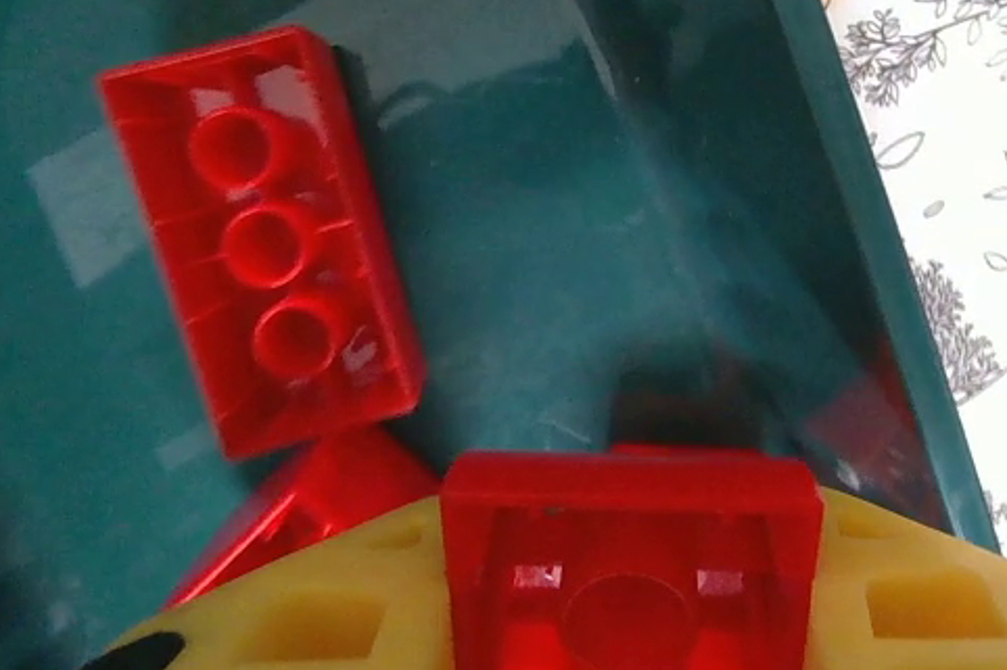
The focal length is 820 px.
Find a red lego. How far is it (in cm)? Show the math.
Pixel: (627, 583)
Edges: (450, 587), (811, 587)
Span in pixels = 811 - 450 = 361 px
Real span ≈ 3.0 cm
Distance from the camera = focal length · real span / span in pixels = 820 · 3.0 / 361 = 6.8 cm
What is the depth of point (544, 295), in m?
0.16
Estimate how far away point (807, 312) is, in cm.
13.0
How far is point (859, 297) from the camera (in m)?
0.11
